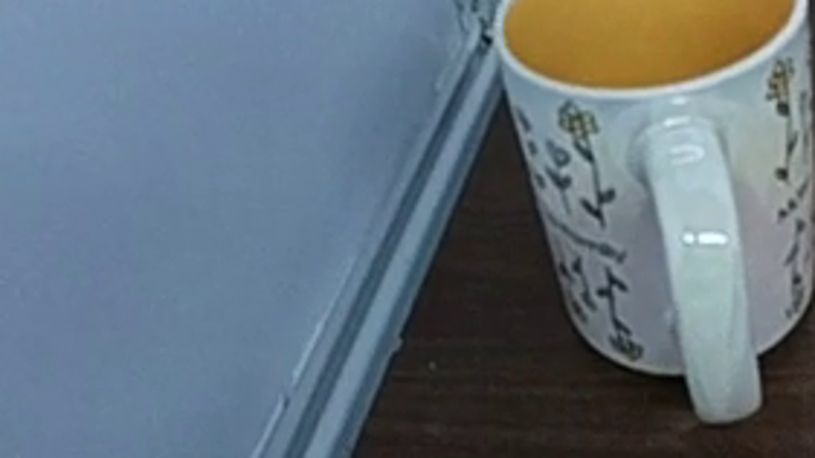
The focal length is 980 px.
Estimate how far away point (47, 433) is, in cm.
26.0
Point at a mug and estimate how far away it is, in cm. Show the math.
Position in the image: (656, 56)
Edge pixels: (532, 182), (813, 172)
Apparent span = √((813 - 532)² + (182 - 172)²) = 281 px
Real span ≈ 8.1 cm
Depth = focal length · real span / apparent span = 980 · 8.1 / 281 = 28.2 cm
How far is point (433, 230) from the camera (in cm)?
40.6
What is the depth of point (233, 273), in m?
0.35
